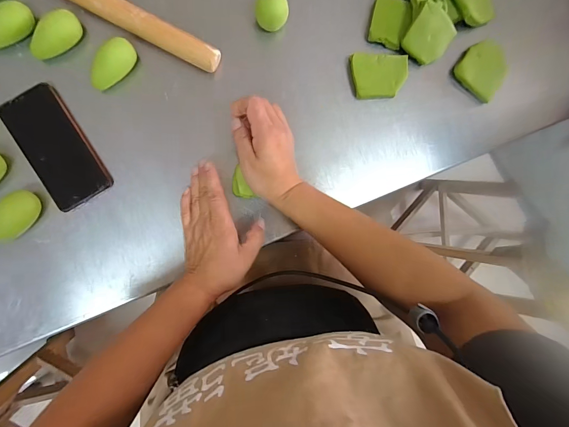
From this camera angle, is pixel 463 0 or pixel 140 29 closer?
pixel 140 29

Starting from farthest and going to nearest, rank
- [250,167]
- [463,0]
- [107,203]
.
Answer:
[463,0], [107,203], [250,167]

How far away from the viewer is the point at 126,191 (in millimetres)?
415

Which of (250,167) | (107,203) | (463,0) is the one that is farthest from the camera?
(463,0)

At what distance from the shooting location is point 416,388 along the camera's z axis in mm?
211

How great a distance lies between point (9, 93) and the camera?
0.396 meters

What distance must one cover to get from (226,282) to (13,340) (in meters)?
0.304

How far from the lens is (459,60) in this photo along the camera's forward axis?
475 millimetres

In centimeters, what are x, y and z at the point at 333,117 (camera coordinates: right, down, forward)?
(6.8, -13.4, 44.7)

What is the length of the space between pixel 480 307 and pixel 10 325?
549mm

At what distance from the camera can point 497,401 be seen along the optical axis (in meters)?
0.194

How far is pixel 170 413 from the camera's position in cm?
22.0

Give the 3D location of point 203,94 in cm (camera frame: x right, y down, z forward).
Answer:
(-11.3, -16.4, 43.0)

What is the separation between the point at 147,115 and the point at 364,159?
1.010 ft

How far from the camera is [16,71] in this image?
0.396m

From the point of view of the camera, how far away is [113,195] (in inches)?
16.25

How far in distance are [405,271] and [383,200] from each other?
3.663 feet

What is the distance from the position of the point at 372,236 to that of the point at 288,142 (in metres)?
0.152

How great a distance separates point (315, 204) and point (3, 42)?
17.52 inches

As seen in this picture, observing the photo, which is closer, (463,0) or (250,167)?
(250,167)

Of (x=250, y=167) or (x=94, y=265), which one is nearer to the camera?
(x=250, y=167)

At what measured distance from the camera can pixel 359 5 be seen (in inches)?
17.88

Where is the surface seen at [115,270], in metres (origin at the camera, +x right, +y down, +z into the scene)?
(-0.229, 0.076, 0.416)
